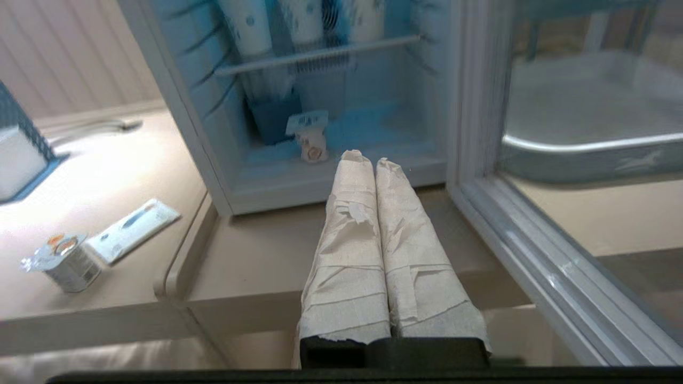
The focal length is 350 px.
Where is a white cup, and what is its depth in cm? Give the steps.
Position in the image: (254, 36)
Edge pixels: (229, 29), (268, 23)
Span in pixels = sqrt((268 - 229)^2 + (29 - 23)^2) = 39 px
Real span: about 5.7 cm
Depth = focal length * real span / span in pixels = 350 * 5.7 / 39 = 51.2 cm
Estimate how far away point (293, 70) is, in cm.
57.6
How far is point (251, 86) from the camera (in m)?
0.571
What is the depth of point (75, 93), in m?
0.983
